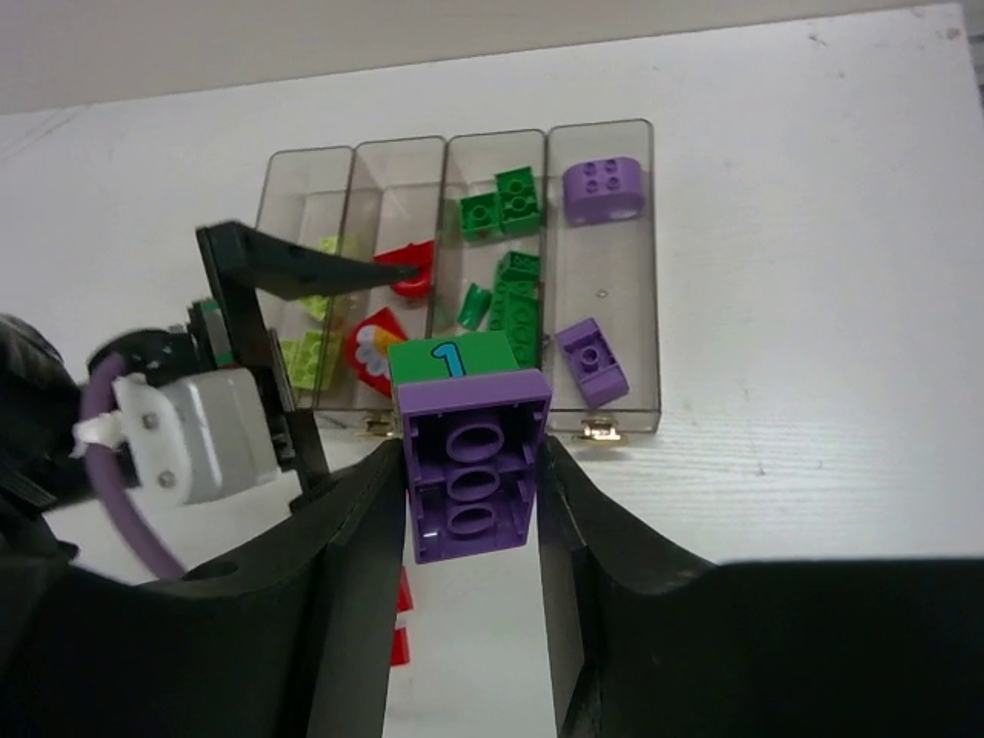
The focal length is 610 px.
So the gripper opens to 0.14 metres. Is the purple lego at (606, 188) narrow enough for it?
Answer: yes
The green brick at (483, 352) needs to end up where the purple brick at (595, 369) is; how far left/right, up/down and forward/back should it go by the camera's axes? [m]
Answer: 0.076 metres to the right, 0.003 metres down and 0.285 metres forward
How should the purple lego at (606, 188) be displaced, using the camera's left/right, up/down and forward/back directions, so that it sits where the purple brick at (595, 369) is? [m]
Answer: 0.011 metres to the left, 0.136 metres down and 0.014 metres back
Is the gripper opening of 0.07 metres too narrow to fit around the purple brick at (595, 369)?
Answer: no
